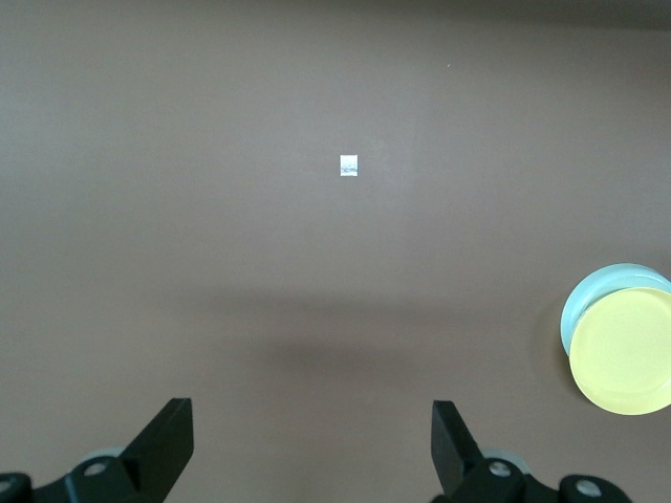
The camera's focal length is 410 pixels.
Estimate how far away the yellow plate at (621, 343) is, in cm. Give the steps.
True size ≈ 17.5 cm
Edge pixels: (620, 290), (620, 413)
Size in the image = 413 − 290 = 123 px
Distance = focal length × true size ÷ size in the image = 410 × 17.5 ÷ 123 = 58.3 cm
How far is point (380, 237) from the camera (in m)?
0.587
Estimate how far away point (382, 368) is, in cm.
60.7
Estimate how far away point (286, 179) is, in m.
0.582
